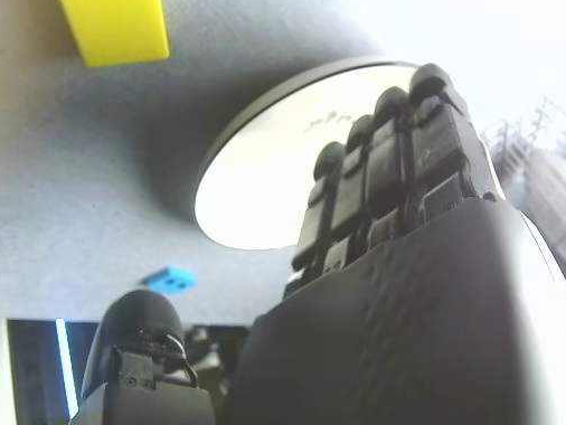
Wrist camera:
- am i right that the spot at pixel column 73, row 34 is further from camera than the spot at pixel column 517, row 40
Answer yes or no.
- no
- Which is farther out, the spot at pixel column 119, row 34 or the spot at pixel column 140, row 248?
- the spot at pixel column 140, row 248
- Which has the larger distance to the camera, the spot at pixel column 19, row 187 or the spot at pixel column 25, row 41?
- the spot at pixel column 19, row 187
